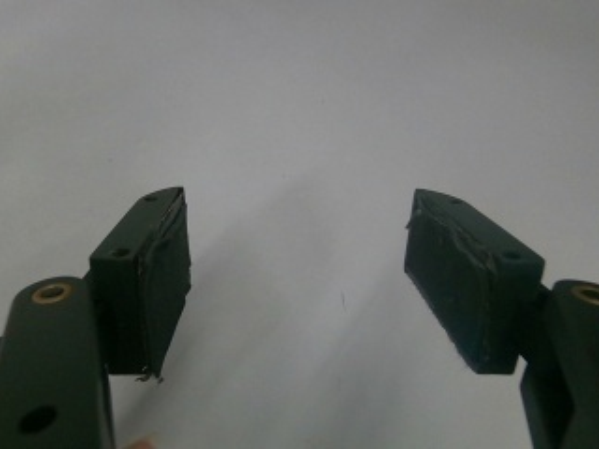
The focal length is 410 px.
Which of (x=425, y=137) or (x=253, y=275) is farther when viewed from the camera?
(x=425, y=137)

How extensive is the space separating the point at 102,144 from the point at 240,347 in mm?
83

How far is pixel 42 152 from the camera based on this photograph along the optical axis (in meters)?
0.13

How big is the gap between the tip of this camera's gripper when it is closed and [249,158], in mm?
48

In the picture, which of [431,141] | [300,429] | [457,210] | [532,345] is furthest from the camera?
[431,141]

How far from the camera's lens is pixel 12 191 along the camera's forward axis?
12.3 centimetres

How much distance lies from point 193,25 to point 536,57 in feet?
0.54

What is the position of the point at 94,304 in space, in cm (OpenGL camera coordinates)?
(-3.7, -1.4, -7.0)

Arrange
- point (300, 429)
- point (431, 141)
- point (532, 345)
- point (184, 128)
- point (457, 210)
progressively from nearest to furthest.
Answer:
point (532, 345) < point (457, 210) < point (300, 429) < point (184, 128) < point (431, 141)

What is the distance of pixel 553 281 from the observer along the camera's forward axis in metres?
0.16

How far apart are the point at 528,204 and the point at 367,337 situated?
0.09m

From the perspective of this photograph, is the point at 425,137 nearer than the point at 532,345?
No

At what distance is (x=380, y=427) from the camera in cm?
12.8

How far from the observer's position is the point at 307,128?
0.16 meters

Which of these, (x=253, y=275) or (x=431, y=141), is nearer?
(x=253, y=275)

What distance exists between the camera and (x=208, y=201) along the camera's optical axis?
13.9 centimetres

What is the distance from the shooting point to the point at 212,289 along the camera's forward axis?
0.424ft

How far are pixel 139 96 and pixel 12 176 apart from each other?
0.05 meters

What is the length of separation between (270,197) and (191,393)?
0.07m

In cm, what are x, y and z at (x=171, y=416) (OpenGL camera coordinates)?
(-3.7, -5.5, -11.4)

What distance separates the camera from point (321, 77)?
0.17m

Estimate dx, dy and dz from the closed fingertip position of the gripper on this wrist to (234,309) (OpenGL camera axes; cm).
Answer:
(-1.8, -3.2, -2.1)

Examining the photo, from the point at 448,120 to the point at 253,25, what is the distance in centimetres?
9.2

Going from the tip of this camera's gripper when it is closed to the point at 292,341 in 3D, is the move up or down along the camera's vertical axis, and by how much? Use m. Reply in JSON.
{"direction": "down", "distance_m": 0.042}

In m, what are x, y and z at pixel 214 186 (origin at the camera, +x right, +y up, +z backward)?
(-0.030, 0.013, -0.141)

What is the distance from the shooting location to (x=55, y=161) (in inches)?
5.12

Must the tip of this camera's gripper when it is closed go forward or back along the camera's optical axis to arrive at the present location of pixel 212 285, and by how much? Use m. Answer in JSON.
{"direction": "forward", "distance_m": 0.022}
